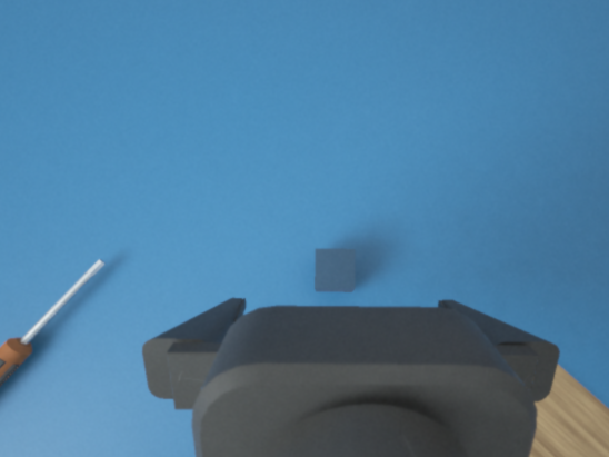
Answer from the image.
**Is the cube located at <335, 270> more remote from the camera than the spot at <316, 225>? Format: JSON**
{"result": false}

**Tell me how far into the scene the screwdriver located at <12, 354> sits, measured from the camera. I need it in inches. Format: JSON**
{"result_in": 8.0}

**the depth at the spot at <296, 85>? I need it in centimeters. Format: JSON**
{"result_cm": 25.5}

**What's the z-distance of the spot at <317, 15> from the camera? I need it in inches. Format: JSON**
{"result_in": 10.6}

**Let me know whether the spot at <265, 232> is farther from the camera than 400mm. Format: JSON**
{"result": false}

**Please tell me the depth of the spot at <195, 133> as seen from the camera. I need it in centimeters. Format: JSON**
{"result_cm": 24.9}

